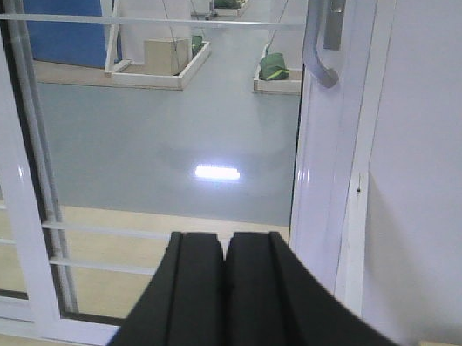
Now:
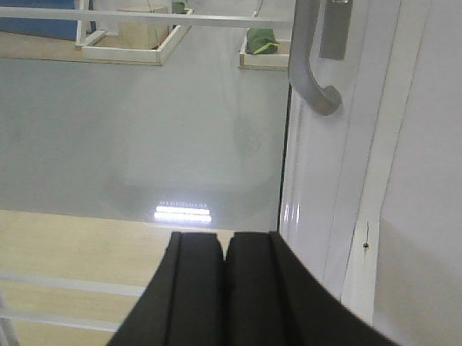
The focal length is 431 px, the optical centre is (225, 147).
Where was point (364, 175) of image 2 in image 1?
[356, 136]
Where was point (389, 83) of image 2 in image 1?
[370, 67]
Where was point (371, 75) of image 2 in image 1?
[358, 61]
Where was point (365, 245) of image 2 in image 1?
[358, 190]
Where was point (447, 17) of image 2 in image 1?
[406, 22]
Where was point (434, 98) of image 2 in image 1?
[402, 77]
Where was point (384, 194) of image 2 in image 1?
[371, 151]
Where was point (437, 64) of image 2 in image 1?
[402, 54]
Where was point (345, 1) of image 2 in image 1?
[339, 11]
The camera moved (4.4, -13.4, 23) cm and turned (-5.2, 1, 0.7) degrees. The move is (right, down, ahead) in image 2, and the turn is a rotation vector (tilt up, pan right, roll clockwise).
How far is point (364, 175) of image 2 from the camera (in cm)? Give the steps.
Match in image 1: (356, 136)
Lens distortion: small
Corrected for the turn = (356, 136) rotated by (5.2, -1, -0.7) degrees = (348, 95)
Shift in y = 95 − 175 = -80 px
Pixels from centre = 95 − 147 = -52 px
Depth = (focal length × move down − pixels from centre × move ahead) ÷ shift = (431 × (-13.4) − (-52) × 23) ÷ (-80) = (-5775.4 − (-1196)) ÷ (-80) = -4579.4 ÷ (-80) = 57.2 cm
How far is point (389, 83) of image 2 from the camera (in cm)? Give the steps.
Match in image 1: (370, 67)
Lens distortion: small
Corrected for the turn = (370, 67) rotated by (5.2, -1, -0.7) degrees = (363, 25)
Shift in y = 25 − 83 = -58 px
Pixels from centre = 25 − 147 = -122 px
Depth = (focal length × move down − pixels from centre × move ahead) ÷ shift = (431 × (-13.4) − (-122) × 23) ÷ (-58) = (-5775.4 − (-2806)) ÷ (-58) = -2969.4 ÷ (-58) = 51.2 cm
